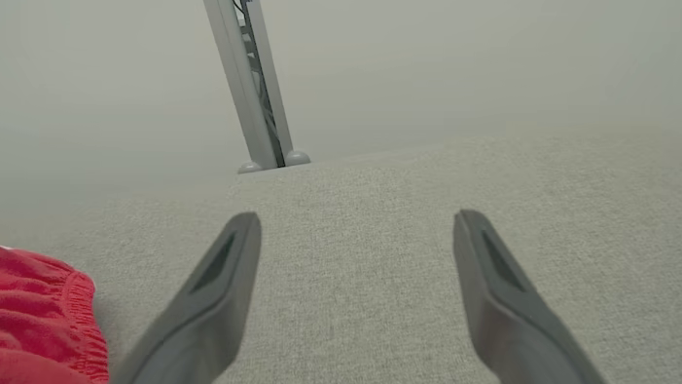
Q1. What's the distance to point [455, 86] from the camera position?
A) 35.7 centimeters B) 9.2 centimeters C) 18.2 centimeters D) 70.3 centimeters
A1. D) 70.3 centimeters

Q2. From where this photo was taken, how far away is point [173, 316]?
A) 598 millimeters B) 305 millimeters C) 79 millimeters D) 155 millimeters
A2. C) 79 millimeters

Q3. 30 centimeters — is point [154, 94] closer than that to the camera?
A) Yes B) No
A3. B) No

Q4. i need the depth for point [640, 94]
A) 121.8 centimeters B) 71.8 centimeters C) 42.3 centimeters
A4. B) 71.8 centimeters

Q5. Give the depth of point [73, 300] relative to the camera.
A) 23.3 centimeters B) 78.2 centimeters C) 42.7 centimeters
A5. A) 23.3 centimeters

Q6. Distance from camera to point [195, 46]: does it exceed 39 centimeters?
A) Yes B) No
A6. A) Yes

